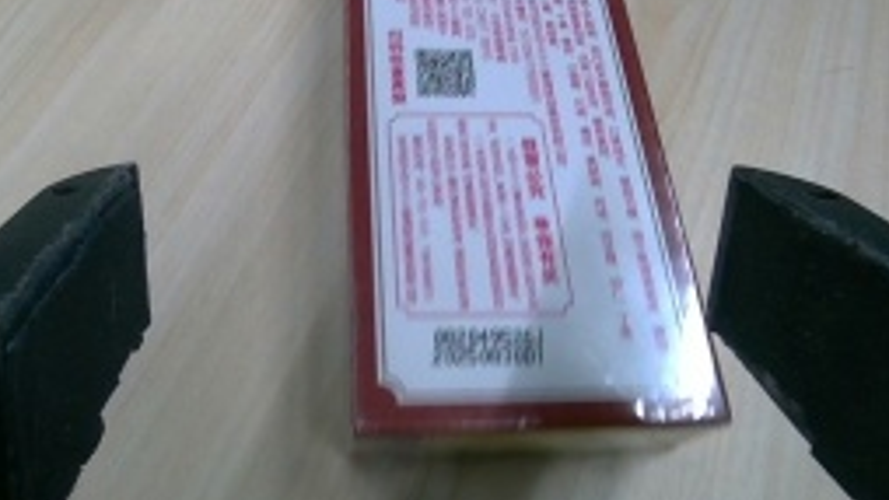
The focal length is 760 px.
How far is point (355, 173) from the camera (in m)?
0.134
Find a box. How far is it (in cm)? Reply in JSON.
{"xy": [530, 337], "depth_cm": 12.0}
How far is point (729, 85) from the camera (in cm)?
17.9
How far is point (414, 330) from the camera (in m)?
0.120
